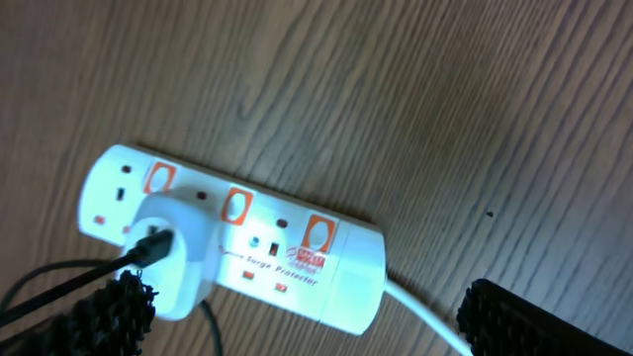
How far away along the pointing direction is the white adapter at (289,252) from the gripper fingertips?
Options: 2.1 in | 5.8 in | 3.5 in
3.5 in
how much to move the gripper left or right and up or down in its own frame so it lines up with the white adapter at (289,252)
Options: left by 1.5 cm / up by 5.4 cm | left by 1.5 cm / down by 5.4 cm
left by 1.5 cm / down by 5.4 cm
